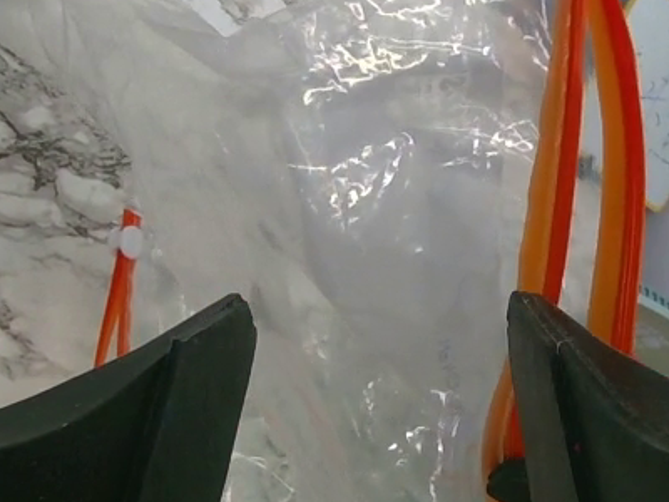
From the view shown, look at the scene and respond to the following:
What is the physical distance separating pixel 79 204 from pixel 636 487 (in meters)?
0.35

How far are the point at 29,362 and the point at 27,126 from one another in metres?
0.12

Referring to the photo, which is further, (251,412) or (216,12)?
(216,12)

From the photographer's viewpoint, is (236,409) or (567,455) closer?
(567,455)

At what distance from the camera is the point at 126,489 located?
0.09m

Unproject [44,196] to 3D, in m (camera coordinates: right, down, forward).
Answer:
(-0.149, -0.029, 0.357)

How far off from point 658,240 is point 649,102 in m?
0.22

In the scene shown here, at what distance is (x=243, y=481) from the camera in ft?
1.34

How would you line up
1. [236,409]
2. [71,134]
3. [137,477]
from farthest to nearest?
[71,134], [236,409], [137,477]

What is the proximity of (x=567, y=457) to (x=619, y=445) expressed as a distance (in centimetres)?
2.6

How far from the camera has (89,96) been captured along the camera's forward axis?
378mm

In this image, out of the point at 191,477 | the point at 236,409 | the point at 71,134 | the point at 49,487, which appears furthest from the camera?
the point at 71,134

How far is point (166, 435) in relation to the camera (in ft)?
0.33

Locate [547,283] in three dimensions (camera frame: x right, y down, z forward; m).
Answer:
(0.050, 0.008, 0.150)

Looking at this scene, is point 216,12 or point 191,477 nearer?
point 191,477

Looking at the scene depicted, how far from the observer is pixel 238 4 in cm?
45.5

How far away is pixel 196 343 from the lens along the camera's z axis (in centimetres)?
11.4

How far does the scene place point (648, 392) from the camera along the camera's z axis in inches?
3.28

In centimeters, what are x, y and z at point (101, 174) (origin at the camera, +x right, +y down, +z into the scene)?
(-12.8, -4.3, 37.8)

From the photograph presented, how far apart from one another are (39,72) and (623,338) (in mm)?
333

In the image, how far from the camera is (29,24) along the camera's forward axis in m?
0.36

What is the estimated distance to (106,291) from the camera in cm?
37.3
